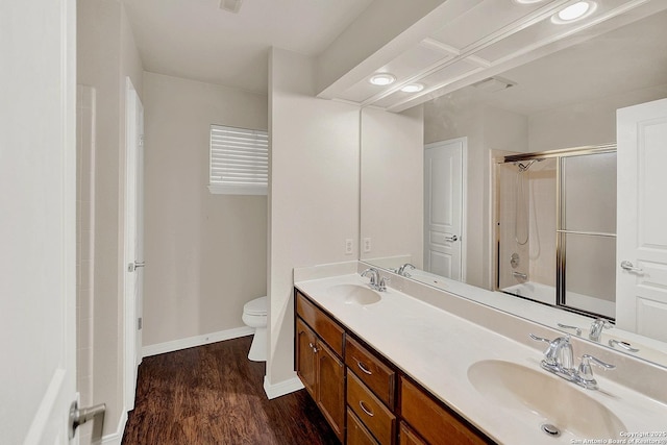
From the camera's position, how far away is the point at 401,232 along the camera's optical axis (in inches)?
84.4

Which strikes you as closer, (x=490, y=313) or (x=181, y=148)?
(x=490, y=313)

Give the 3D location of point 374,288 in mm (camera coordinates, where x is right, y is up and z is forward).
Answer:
(280, -447, 2066)

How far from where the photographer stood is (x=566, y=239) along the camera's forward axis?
1.15 metres

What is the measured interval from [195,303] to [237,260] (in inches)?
21.6

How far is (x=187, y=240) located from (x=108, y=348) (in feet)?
4.09

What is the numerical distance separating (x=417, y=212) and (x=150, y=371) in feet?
8.04

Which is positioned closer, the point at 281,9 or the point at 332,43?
the point at 281,9

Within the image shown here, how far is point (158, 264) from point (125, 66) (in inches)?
64.1

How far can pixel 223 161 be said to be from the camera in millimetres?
2959

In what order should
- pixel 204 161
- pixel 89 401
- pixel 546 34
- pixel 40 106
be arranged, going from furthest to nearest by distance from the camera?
pixel 204 161
pixel 89 401
pixel 546 34
pixel 40 106

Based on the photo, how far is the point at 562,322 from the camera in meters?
1.18

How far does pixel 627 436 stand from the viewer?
80 centimetres

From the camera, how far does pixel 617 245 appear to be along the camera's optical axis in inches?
40.7

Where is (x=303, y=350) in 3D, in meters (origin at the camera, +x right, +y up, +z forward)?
(-0.20, -0.86, 2.03)

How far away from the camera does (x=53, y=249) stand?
1.79 feet

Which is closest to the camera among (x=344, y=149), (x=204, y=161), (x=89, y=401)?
(x=89, y=401)

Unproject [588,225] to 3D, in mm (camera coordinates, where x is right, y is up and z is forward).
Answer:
(924, -11, 1102)

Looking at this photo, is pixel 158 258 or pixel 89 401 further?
pixel 158 258

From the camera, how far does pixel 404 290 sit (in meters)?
1.97

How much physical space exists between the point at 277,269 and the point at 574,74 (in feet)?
6.25

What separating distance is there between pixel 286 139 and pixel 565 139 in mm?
1614

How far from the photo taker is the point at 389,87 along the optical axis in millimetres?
2027
